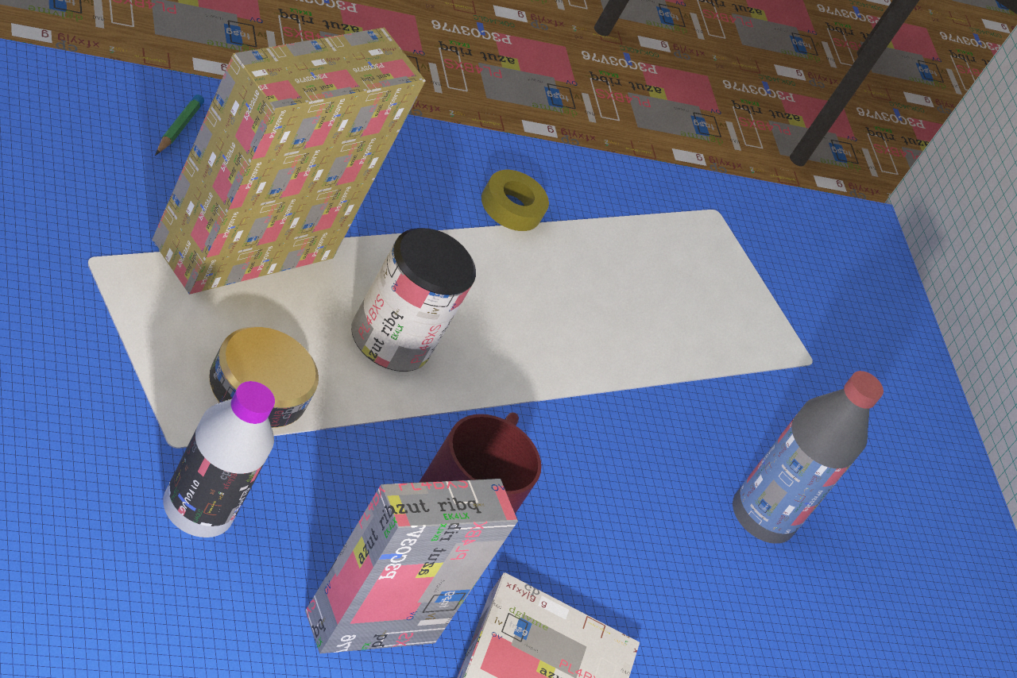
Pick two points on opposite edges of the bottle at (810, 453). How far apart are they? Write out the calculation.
Physical size: about 6.2 cm
Edge pixels: (783, 432), (840, 477)
Size in pixels = sqrt((840 - 783)^2 + (477 - 432)^2) = 73 px
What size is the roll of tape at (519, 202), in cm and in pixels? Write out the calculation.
Physical size: about 6.0 cm
Edge pixels: (487, 184), (542, 216)
Size in pixels = sqrt((542 - 487)^2 + (216 - 184)^2) = 64 px
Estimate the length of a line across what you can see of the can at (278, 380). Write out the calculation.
Physical size: about 8.4 cm
Edge pixels: (218, 351), (312, 396)
Size in pixels = sqrt((312 - 218)^2 + (396 - 351)^2) = 104 px
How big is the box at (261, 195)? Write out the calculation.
Physical size: about 24.5 cm
Edge pixels: (214, 287), (346, 34)
Size in pixels = sqrt((346 - 214)^2 + (287 - 34)^2) = 285 px
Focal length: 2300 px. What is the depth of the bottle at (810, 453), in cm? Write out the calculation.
Depth = focal length * physical size / size in pixels = 2300 * 6.2 / 73 = 195.3 cm
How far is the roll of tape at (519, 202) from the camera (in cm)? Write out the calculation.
Depth = focal length * physical size / size in pixels = 2300 * 6.0 / 64 = 215.6 cm
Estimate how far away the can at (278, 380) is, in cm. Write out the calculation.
Depth = focal length * physical size / size in pixels = 2300 * 8.4 / 104 = 185.8 cm
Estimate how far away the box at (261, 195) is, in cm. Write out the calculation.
Depth = focal length * physical size / size in pixels = 2300 * 24.5 / 285 = 197.7 cm
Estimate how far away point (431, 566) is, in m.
1.696
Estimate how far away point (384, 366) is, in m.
1.962
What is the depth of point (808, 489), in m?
1.969
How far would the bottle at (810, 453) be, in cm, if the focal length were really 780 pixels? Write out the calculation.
Depth = focal length * physical size / size in pixels = 780 * 6.2 / 73 = 66.2 cm
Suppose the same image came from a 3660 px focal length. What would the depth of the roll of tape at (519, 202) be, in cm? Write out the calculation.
Depth = focal length * physical size / size in pixels = 3660 * 6.0 / 64 = 343.1 cm
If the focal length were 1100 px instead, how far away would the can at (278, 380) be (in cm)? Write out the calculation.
Depth = focal length * physical size / size in pixels = 1100 * 8.4 / 104 = 88.8 cm
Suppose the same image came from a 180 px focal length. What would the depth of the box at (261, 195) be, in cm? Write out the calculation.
Depth = focal length * physical size / size in pixels = 180 * 24.5 / 285 = 15.5 cm
